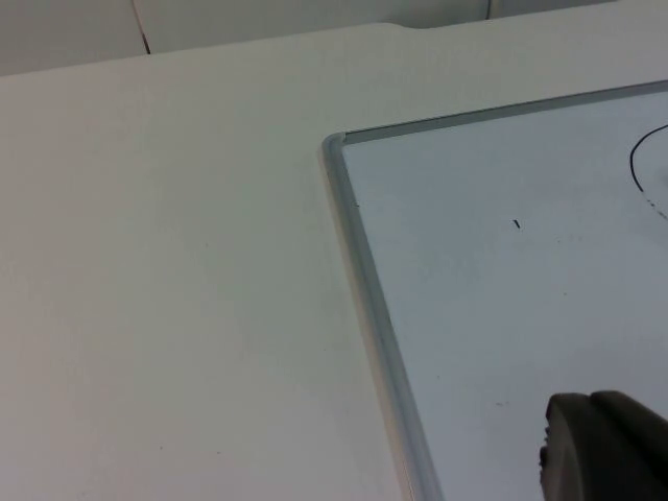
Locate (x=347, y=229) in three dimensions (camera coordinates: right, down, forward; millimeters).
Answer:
(7, -28, 533)

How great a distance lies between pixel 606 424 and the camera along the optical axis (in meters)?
0.103

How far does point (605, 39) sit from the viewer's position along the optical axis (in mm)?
705

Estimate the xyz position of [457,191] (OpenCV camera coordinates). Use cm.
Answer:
(10.4, -6.1, 55.6)

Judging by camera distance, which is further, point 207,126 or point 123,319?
point 207,126

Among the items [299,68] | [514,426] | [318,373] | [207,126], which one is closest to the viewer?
[514,426]

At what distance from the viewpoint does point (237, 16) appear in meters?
0.712

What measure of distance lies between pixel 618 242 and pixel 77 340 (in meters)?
0.419

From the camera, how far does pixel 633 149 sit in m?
0.579

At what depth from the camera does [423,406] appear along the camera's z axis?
1.394 feet

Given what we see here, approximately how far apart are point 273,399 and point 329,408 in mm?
38

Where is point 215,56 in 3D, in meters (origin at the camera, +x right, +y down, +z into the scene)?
(-0.137, -0.228, 0.716)

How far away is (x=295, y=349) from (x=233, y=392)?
5.3cm

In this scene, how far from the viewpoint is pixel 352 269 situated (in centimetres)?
50.5

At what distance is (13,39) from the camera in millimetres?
677

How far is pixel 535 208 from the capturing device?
537mm

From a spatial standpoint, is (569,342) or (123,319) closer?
(569,342)

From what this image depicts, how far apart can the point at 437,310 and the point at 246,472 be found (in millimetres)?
178

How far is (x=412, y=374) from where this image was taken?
0.440 m

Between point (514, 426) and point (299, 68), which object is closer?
point (514, 426)

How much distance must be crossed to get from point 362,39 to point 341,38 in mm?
24

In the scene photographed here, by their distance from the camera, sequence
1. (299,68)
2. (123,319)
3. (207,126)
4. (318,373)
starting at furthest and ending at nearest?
1. (299,68)
2. (207,126)
3. (123,319)
4. (318,373)

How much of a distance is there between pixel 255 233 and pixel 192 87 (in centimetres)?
23.1
